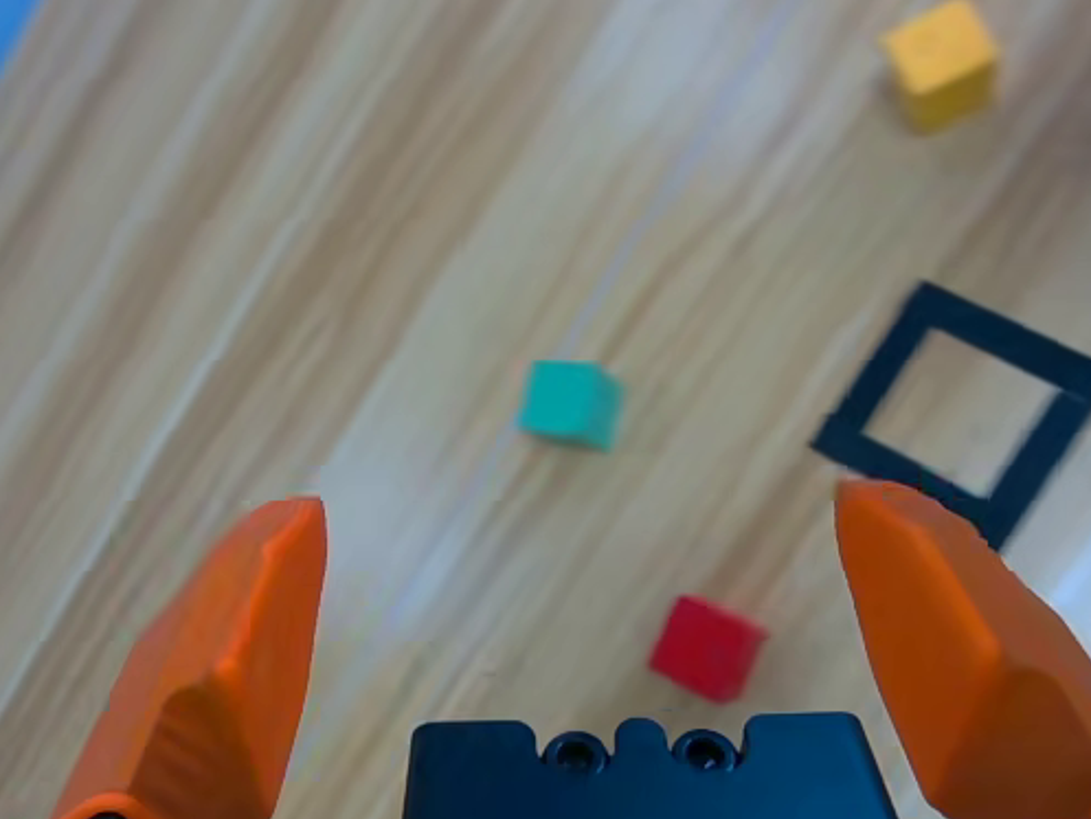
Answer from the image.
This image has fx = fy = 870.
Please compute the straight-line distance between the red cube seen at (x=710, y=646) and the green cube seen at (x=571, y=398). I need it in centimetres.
~14.8 cm.

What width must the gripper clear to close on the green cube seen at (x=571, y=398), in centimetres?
~5.3 cm.

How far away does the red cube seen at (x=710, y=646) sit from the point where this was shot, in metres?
~0.407 m.

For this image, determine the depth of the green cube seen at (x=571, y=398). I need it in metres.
~0.464 m.

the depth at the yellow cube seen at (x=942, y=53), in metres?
~0.414 m.

